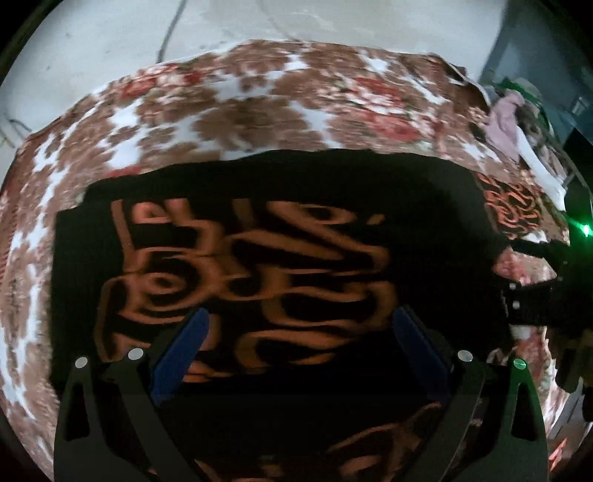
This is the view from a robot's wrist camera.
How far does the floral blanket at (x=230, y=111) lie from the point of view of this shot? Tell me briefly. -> Maybe 15.4 inches.
